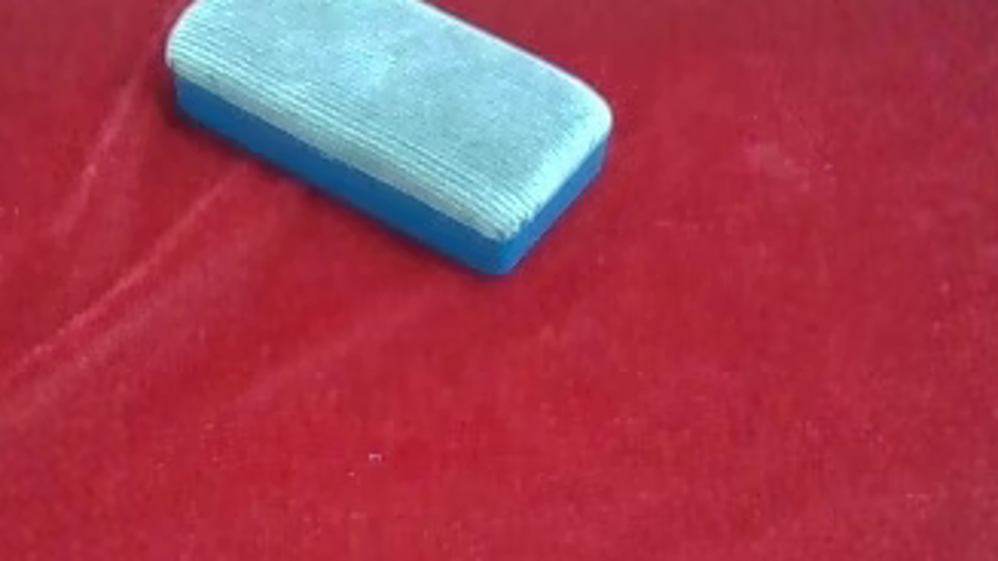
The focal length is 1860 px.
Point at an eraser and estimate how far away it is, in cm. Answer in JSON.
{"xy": [450, 135], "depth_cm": 46.8}
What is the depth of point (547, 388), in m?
0.454
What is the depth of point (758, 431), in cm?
44.8
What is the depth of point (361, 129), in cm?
46.9
